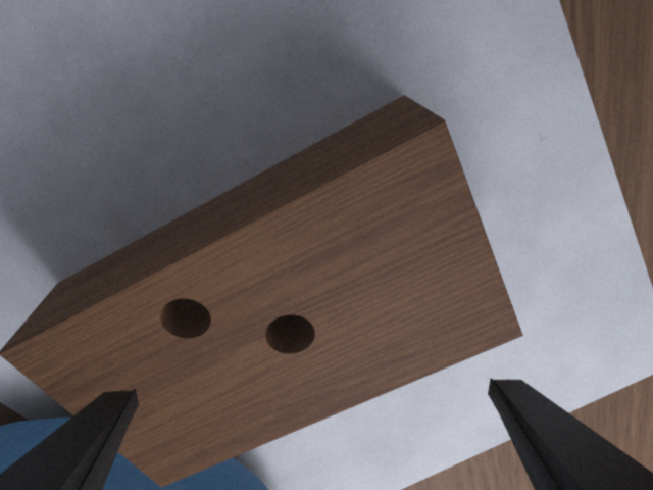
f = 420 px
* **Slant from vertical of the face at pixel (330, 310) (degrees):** 90
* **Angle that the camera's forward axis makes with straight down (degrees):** 29
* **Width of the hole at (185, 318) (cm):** 2
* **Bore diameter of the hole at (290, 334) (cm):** 2
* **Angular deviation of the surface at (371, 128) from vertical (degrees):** 0
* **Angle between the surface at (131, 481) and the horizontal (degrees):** 0
